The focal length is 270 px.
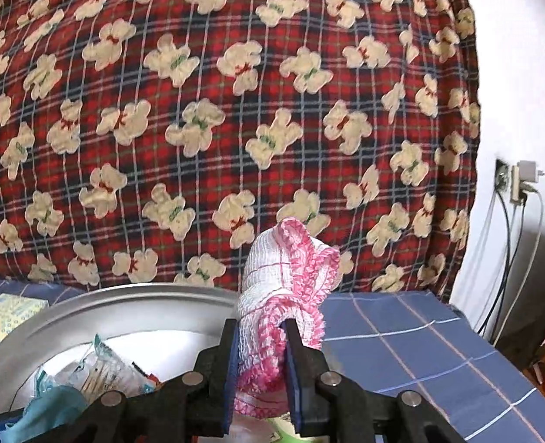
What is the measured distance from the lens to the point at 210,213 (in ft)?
1.17

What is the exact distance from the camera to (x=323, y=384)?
0.230ft

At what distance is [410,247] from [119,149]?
18.77 inches

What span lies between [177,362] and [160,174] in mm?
231

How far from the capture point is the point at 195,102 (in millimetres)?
309

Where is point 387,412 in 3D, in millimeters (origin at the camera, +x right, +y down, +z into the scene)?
(36, 56, 59)

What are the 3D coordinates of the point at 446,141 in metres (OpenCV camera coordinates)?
(0.304, -0.151, 0.385)

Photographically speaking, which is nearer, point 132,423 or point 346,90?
point 132,423

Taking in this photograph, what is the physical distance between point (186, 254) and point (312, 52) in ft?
1.14

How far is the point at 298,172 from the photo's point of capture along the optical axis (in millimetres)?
363

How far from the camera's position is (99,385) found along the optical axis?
0.12 meters

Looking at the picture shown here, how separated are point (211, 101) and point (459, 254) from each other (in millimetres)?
487

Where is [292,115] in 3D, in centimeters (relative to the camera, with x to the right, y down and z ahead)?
(2.8, -14.6, 34.6)

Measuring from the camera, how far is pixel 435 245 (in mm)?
421

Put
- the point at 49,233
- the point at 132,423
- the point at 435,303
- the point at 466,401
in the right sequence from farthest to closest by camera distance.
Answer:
1. the point at 435,303
2. the point at 49,233
3. the point at 466,401
4. the point at 132,423

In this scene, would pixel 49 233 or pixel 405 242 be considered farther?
pixel 405 242

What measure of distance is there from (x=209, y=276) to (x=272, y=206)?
13.6 centimetres

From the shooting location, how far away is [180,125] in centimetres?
31.3

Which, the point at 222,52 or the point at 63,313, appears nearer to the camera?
the point at 63,313

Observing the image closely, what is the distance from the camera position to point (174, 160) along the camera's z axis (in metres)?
0.33

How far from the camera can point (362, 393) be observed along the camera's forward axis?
0.06 meters

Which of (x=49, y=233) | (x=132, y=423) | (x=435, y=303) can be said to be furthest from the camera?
(x=435, y=303)

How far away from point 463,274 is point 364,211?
0.32 meters
